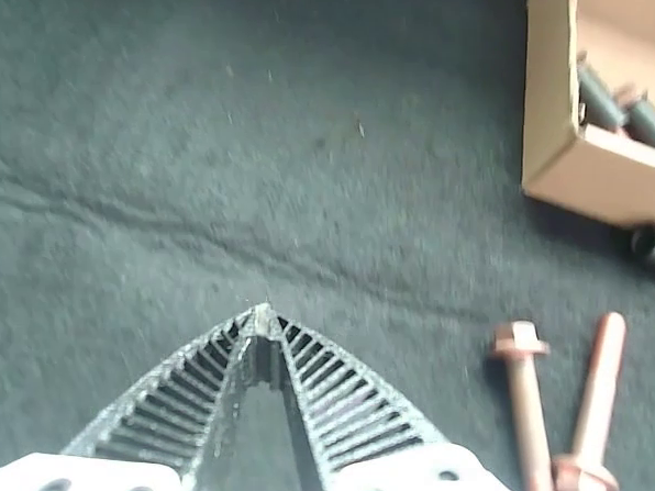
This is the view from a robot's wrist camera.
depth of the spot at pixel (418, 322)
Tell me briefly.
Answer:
The spot at pixel (418, 322) is at a depth of 179mm.
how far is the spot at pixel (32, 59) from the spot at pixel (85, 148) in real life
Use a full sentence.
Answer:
The segment joining the spot at pixel (85, 148) and the spot at pixel (32, 59) has a length of 46mm.
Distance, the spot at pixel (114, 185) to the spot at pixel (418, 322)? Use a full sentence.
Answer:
Taking depth into account, the spot at pixel (114, 185) and the spot at pixel (418, 322) are 117mm apart.
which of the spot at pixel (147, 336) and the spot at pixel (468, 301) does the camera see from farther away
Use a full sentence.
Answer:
Between the spot at pixel (147, 336) and the spot at pixel (468, 301), the greater distance from the camera belongs to the spot at pixel (468, 301).
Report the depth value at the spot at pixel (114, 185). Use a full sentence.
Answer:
Looking through the camera, the spot at pixel (114, 185) is about 171mm away.
